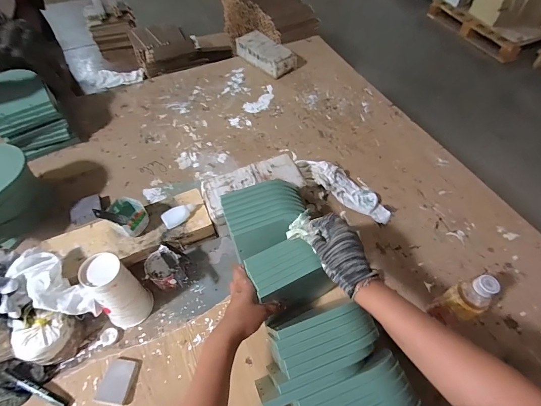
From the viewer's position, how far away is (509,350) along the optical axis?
0.567 metres

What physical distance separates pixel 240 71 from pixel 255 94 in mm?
132

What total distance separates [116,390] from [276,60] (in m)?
0.998

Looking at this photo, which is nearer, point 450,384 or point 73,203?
point 450,384

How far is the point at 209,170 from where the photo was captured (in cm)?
83.2

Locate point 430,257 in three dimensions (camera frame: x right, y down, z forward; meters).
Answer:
(0.361, 0.123, 0.673)

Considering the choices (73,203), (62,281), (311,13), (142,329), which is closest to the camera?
(62,281)

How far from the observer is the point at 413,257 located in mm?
675

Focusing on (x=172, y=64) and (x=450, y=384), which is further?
(x=172, y=64)

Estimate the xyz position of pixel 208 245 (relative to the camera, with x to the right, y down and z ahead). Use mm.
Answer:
(-146, 100, 700)

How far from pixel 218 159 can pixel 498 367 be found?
2.389 feet

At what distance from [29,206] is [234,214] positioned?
51.3cm

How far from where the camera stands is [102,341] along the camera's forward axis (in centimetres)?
58.0

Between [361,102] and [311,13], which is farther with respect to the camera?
[311,13]

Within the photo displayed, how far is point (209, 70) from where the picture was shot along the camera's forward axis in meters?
1.098

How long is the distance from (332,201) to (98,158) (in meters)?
0.659

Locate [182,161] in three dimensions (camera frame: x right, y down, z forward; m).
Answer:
(-0.248, -0.117, 0.847)

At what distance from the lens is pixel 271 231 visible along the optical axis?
0.578 metres

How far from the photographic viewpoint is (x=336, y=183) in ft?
2.463

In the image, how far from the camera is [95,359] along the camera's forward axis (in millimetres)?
565

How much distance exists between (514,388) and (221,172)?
0.707 m

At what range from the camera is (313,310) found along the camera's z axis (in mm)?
616

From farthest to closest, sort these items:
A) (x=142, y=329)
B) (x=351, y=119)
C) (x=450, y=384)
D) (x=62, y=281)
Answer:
(x=351, y=119)
(x=142, y=329)
(x=62, y=281)
(x=450, y=384)
